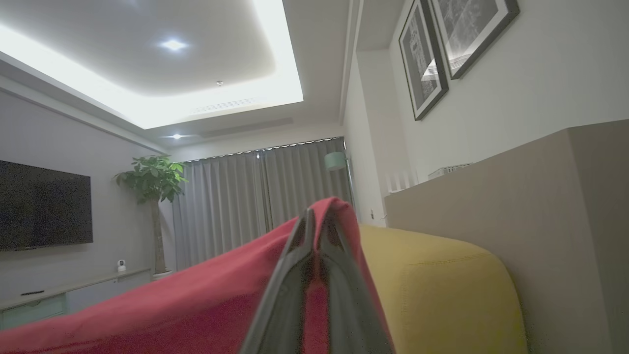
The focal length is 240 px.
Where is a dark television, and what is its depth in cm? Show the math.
Pixel: (44, 207)
Edge pixels: (46, 168), (46, 247)
Apparent span = 247 - 168 = 79 px
Real span ≈ 71.0 cm
Depth = focal length * real span / apparent span = 240 * 71.0 / 79 = 215.7 cm
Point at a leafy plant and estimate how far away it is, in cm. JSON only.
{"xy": [152, 182], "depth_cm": 320.1}
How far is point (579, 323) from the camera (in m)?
0.437
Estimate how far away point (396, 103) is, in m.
2.001
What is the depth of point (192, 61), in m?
2.511
